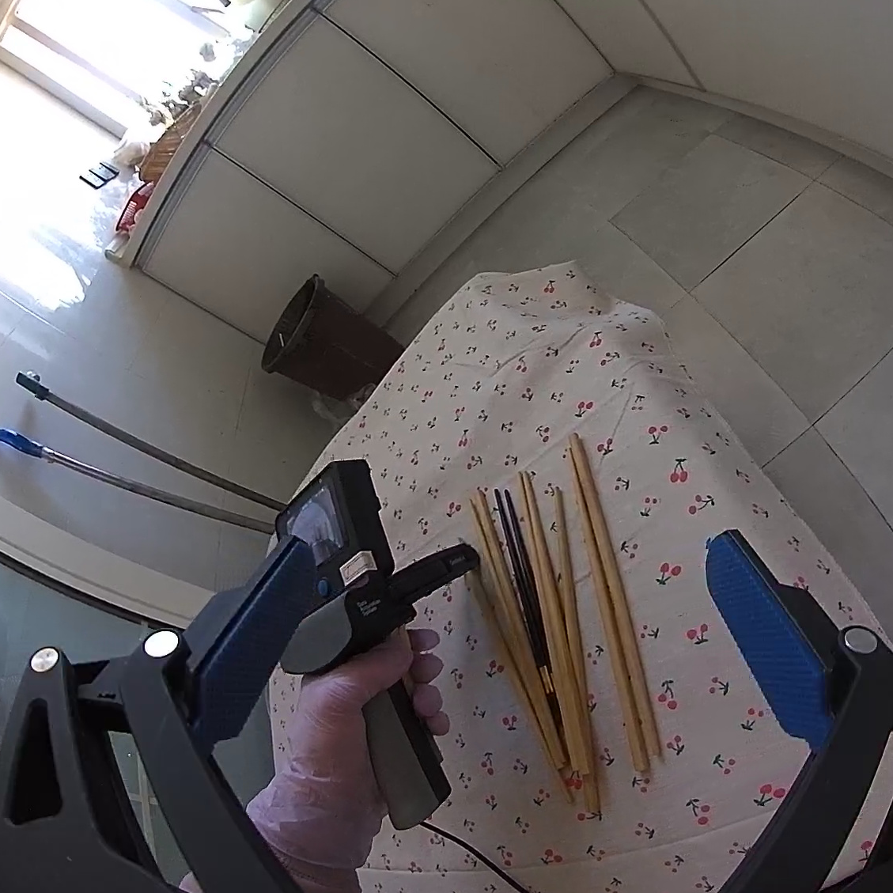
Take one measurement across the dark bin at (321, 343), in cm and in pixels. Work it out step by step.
Real span ≈ 21.3 cm
Opposite edges: (300, 382), (358, 313)
Span in the image = √((358 - 300)² + (382 - 313)²) = 90 px
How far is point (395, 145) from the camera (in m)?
1.034
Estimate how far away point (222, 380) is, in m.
1.063
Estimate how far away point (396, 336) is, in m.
1.306
